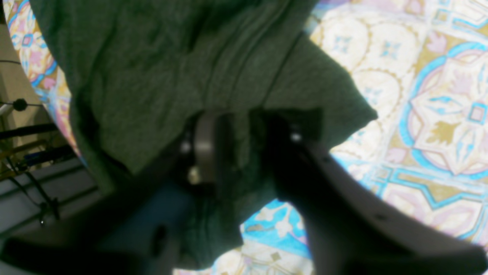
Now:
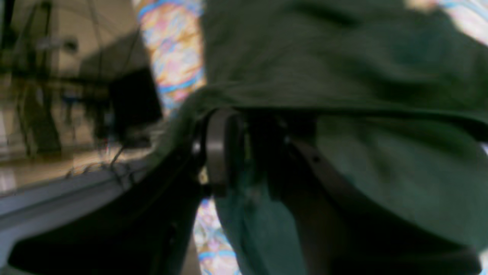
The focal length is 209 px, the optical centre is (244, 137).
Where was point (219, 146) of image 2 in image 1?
moved
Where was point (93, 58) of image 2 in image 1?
[41, 114]
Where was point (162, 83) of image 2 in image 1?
[30, 77]
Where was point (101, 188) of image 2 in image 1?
[2, 198]
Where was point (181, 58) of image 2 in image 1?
[35, 44]
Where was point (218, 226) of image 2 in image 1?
hidden
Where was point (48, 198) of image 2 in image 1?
out of view
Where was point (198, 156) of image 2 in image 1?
on the gripper
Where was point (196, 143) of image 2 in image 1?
on the gripper
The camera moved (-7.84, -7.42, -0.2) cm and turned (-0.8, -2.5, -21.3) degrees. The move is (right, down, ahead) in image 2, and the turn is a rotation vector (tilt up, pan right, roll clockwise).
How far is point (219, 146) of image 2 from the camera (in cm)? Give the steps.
Match in image 1: it moved, so can't triangulate
Depth: about 8.9 cm
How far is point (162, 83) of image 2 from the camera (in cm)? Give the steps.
Match in image 1: (30, 77)
Lens distortion: small
With the camera's turn undone = (30, 77) rotated by (0.8, 2.5, 21.3) degrees = (82, 7)
Disparity in x = 82 - 162 = -80 px
Pixels from centre = 82 - 244 = -162 px
Depth = (focal length * move right - pixels from centre * move ahead) / disparity = (209 * (-7.84) - (-162) * (-0.2)) / (-80) = (-1638.56 - 32.4) / (-80) = -1670.96 / (-80) = 20.9 cm
